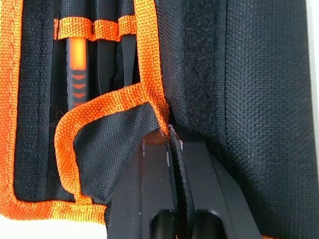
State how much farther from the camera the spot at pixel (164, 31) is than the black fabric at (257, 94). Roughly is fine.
20 mm
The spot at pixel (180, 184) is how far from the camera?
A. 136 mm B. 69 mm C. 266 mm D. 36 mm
B. 69 mm
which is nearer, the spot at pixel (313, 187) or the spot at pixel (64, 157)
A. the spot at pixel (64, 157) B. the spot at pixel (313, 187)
B. the spot at pixel (313, 187)
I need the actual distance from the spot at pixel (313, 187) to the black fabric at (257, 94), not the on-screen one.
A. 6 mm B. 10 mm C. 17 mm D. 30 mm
D. 30 mm
